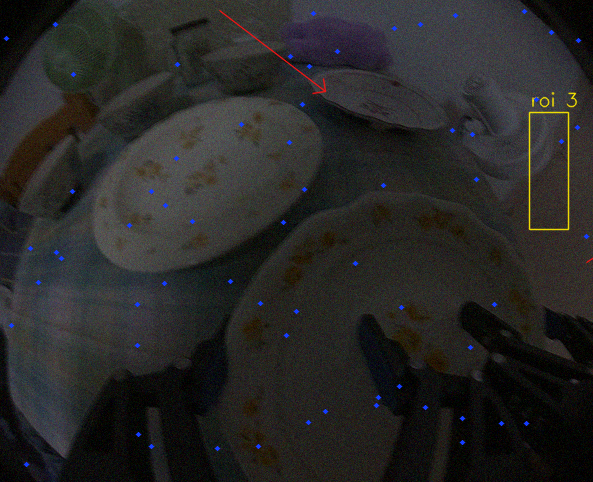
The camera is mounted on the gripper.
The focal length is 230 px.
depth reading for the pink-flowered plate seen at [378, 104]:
239 mm
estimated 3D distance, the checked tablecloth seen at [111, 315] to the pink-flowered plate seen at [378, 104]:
372 mm
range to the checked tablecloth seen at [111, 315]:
128 mm
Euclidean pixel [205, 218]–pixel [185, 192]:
41 mm
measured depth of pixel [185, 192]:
169 mm
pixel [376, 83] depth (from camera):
246 mm
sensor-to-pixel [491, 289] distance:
117 mm
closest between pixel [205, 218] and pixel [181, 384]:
Pixel [181, 384]
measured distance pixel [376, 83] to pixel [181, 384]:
383 mm
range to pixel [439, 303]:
125 mm
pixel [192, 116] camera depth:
191 mm
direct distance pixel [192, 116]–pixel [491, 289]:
315 mm
